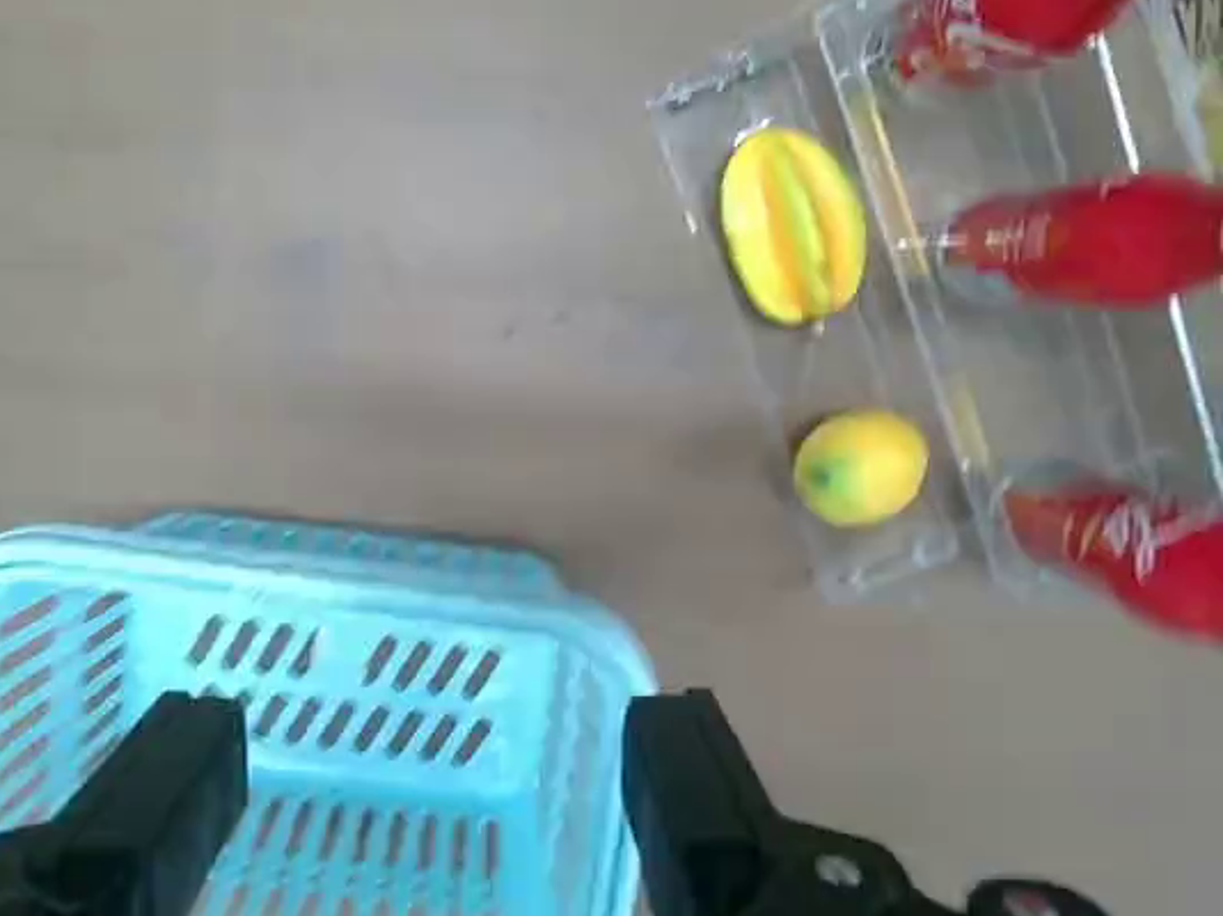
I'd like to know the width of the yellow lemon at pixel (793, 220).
About 7.4 cm.
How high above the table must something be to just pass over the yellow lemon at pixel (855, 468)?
About 7.1 cm.
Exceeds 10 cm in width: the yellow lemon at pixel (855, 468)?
No.
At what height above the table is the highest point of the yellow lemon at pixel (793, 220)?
About 6.7 cm.
